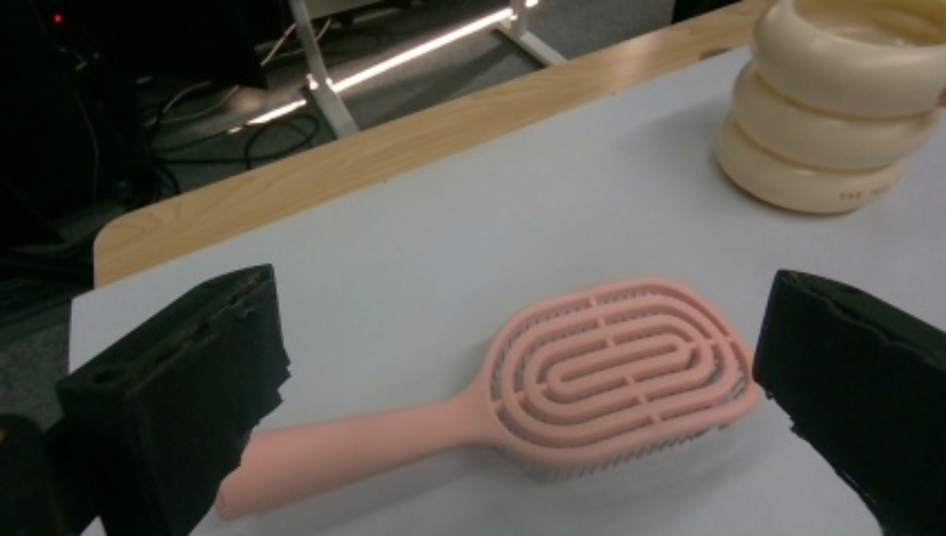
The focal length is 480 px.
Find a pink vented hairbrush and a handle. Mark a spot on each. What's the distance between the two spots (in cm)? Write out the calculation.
Pink vented hairbrush: pixel (616, 374), depth ≈ 19.4 cm
Handle: pixel (304, 461), depth ≈ 18.2 cm
Difference across the image ≈ 12.5 cm
Depth difference = 19.4 − 18.2 = 1.2 cm
Straight-line distance = √(difference across the image² + depth difference²) = √(12.5² + 1.2²) = 12.6 cm
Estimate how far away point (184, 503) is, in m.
0.063
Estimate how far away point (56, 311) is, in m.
1.060
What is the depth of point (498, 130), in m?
0.393
